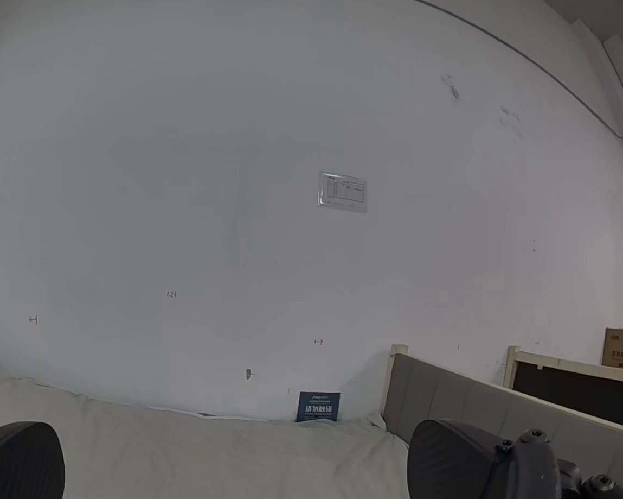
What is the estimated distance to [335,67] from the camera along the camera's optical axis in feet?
4.75

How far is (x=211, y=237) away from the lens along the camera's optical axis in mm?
1181

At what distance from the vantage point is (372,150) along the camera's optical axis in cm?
143.1

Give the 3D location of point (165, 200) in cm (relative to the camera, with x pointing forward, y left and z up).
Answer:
(115.1, 58.9, 21.0)

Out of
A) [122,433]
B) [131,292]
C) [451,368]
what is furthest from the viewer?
[451,368]

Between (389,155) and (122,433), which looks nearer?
(122,433)

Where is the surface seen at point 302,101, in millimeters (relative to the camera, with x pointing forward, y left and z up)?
(1370, 14, 701)

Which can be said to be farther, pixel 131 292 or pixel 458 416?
pixel 131 292

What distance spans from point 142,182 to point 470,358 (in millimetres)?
1782

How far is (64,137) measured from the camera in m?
1.06

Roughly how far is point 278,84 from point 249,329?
3.699ft

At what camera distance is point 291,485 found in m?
0.64

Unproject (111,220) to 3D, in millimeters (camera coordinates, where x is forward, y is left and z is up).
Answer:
(1082, 812, 136)

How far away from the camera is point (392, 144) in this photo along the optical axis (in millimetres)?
1468

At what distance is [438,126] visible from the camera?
157.6cm

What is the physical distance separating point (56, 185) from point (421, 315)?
177.6 cm

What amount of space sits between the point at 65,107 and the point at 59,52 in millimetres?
454

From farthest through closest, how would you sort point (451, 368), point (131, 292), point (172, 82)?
1. point (451, 368)
2. point (172, 82)
3. point (131, 292)

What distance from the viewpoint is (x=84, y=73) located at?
3.667ft

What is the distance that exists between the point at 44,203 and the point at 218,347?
1.03 meters

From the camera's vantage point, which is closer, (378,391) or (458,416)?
(458,416)

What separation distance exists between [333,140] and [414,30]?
3.715 feet

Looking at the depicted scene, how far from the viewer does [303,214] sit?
129.5 centimetres
